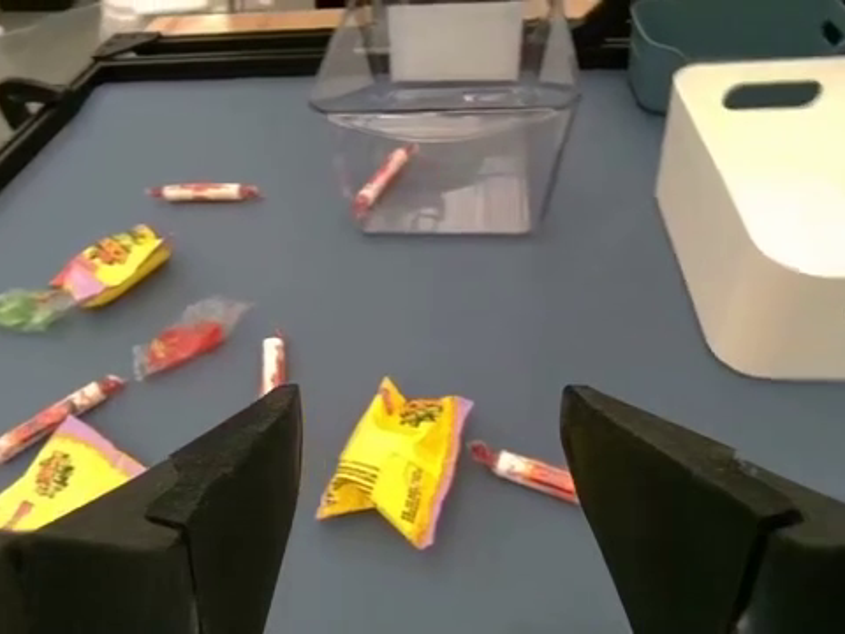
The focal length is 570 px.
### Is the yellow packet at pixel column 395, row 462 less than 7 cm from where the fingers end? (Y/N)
N

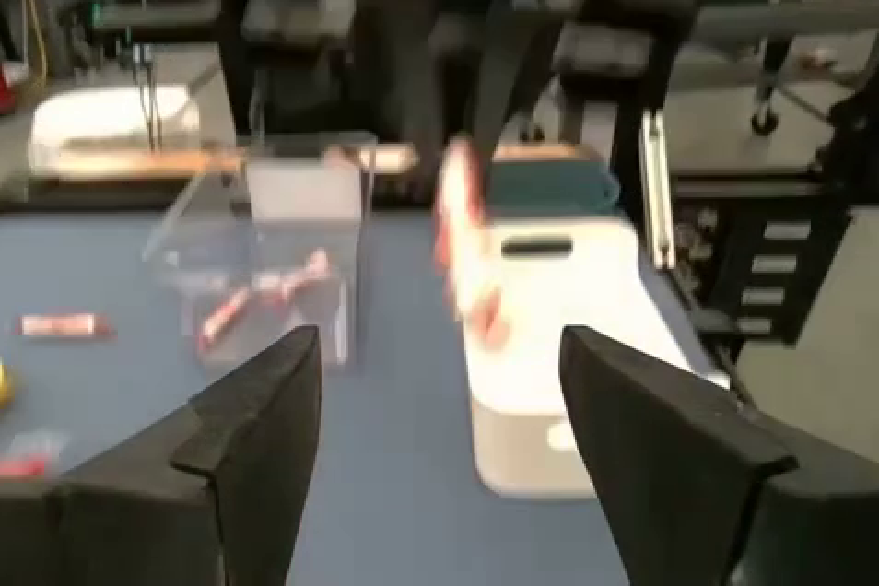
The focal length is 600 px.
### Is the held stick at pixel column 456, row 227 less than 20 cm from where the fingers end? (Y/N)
Y

